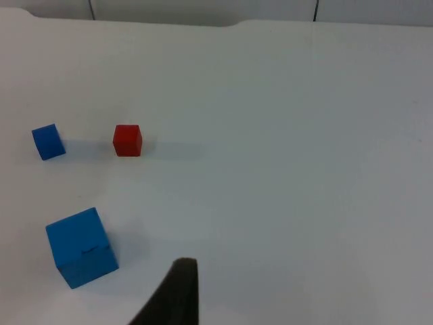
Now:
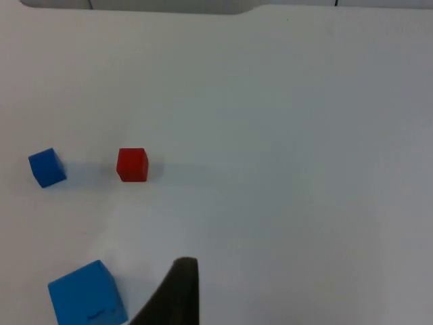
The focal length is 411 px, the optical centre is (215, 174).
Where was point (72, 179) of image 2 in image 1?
[71, 154]
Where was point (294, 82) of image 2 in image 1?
[276, 80]
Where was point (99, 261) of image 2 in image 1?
[94, 208]
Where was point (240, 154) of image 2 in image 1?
[226, 135]
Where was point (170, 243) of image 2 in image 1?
[160, 205]
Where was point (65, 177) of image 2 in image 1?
[64, 152]
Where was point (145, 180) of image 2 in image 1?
[138, 155]
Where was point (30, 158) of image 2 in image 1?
[33, 131]
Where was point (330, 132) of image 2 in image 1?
[308, 119]
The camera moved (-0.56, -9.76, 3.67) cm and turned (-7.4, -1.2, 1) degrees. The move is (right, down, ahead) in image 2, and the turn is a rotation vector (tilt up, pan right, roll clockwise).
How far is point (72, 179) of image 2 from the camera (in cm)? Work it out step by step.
Match in image 1: (71, 154)
Lens distortion: small
Without the rotation = (71, 154) rotated by (7.4, 1.2, -1) degrees = (78, 103)
Shift in y = 103 - 179 = -76 px
Pixels from centre = 103 - 174 = -71 px
Depth = (focal length · move down - pixels from centre · move ahead) / shift = (411 · (-9.76) - (-71) · 3.67) / (-76) = (-4011.36 - (-260.57)) / (-76) = -3750.79 / (-76) = 49.4 cm
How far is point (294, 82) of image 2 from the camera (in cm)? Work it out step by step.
Match in image 1: (276, 80)
Lens distortion: small
Without the rotation = (276, 80) rotated by (7.4, 1.2, -1) degrees = (285, 20)
Shift in y = 20 - 82 = -62 px
Pixels from centre = 20 - 174 = -154 px
Depth = (focal length · move down - pixels from centre · move ahead) / shift = (411 · (-9.76) - (-154) · 3.67) / (-62) = (-4011.36 - (-565.18)) / (-62) = -3446.18 / (-62) = 55.6 cm
